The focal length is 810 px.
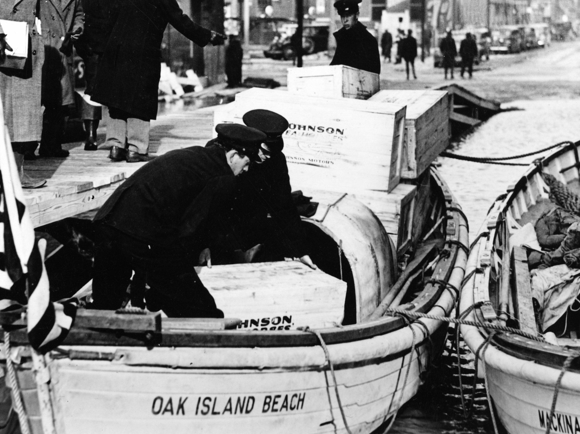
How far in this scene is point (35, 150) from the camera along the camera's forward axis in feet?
22.0

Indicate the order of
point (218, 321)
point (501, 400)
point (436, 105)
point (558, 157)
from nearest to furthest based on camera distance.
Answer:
1. point (218, 321)
2. point (501, 400)
3. point (436, 105)
4. point (558, 157)

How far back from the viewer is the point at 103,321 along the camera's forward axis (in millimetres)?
3446

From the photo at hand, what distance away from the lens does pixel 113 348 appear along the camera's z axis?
3.46m

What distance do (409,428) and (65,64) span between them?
3.89 m

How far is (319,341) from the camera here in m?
3.97

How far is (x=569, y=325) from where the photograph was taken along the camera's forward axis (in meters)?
5.67

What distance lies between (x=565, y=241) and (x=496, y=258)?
0.53m

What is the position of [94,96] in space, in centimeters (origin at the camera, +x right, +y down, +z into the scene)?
(-146, -90, 611)

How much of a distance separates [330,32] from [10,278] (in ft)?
76.5

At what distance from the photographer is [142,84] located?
6154 millimetres

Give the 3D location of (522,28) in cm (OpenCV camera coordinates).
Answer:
(941, -760, 3264)

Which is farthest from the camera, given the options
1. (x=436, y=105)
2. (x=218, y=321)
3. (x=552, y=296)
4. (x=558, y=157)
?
(x=558, y=157)

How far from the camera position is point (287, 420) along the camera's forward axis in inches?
157

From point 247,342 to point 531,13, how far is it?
32.5 m

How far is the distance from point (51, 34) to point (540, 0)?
28815 mm

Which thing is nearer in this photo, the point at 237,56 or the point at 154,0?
the point at 154,0

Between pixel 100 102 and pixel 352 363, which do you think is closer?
pixel 352 363

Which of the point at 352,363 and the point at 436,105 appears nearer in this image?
the point at 352,363

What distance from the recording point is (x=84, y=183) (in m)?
5.54

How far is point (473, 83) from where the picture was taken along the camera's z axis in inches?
962

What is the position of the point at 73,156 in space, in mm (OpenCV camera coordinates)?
(-1814, -509, 6883)

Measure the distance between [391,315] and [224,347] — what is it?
1413mm
